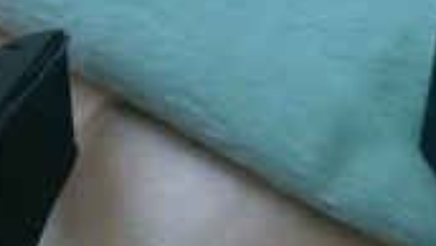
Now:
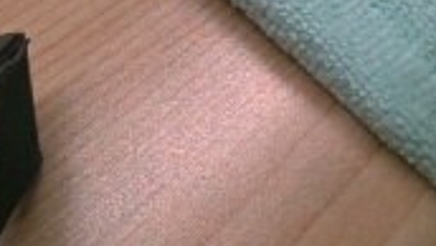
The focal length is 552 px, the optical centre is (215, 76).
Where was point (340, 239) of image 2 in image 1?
out of view
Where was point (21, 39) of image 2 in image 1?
on the gripper
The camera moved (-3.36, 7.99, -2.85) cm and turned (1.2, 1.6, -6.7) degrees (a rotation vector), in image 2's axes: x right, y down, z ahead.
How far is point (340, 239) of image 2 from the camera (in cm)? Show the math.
Match in image 1: out of view, so can't triangulate
Depth ≈ 9.6 cm
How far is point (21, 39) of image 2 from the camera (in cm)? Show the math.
Match in image 1: it moves with the camera, so can't triangulate
Depth ≈ 8.6 cm
